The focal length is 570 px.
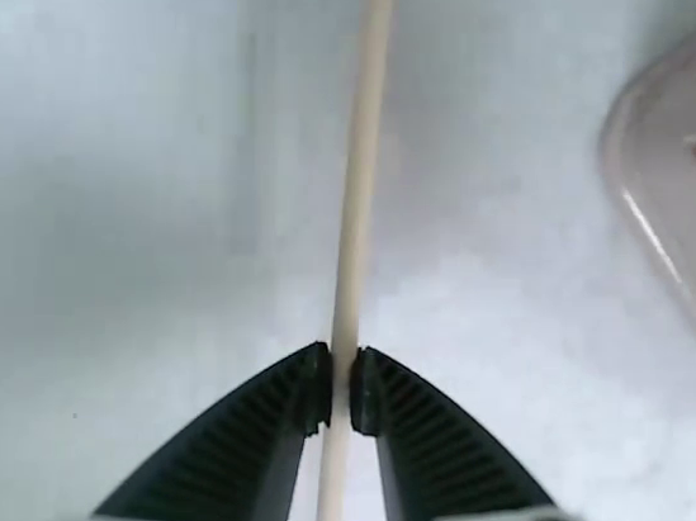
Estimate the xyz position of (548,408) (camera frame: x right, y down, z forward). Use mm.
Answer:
(60, 45, 173)

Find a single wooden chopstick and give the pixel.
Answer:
(363, 162)

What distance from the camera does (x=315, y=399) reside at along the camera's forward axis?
4.78 inches

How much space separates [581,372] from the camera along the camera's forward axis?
0.566 ft

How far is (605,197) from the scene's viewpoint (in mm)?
164

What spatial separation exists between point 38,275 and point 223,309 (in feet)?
0.156

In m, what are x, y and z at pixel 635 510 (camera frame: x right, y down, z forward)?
(0.091, 0.079, 0.182)

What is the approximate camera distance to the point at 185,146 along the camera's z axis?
0.149 metres

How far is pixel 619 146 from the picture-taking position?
16.3 centimetres

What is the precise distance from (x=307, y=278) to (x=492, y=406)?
0.223ft

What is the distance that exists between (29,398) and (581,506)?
0.540 ft

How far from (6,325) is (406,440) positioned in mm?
112

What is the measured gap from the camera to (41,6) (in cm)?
14.0

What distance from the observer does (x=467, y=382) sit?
16.9cm

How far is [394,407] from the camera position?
0.360 ft
